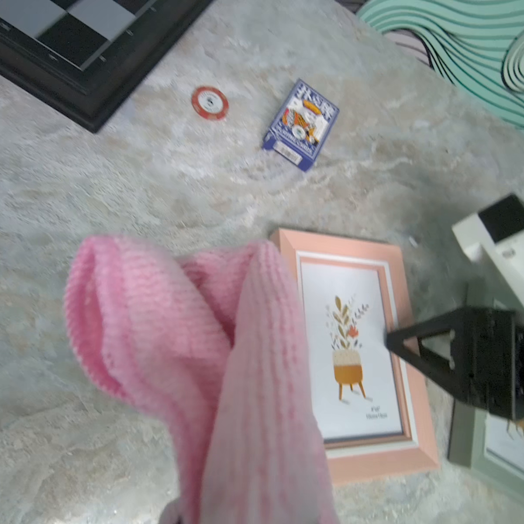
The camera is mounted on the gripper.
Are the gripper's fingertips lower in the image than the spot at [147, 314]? Yes.
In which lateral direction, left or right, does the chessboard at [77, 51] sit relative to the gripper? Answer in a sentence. In the photo, the chessboard at [77, 51] is found to the left of the gripper.
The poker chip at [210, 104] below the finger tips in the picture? No.
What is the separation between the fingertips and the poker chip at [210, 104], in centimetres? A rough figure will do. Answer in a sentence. The poker chip at [210, 104] is located 30 centimetres from the end effector's fingertips.
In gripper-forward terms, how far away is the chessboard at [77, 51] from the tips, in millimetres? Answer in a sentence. Moving straight along its axis, the tool tip reaches the level of the chessboard at [77, 51] after 228 millimetres.
